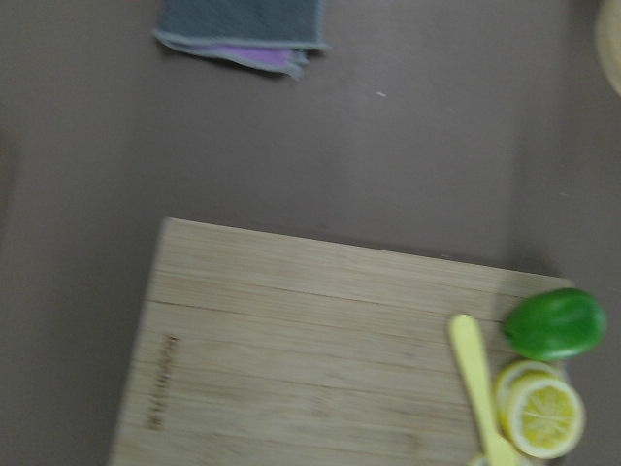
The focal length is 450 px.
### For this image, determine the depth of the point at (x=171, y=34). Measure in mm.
356 mm

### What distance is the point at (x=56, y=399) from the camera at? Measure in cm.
33.6 cm

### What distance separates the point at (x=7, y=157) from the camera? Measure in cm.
35.0 cm

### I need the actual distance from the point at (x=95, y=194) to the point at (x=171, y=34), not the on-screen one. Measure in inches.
5.5 in

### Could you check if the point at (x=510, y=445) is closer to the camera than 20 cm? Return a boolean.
false

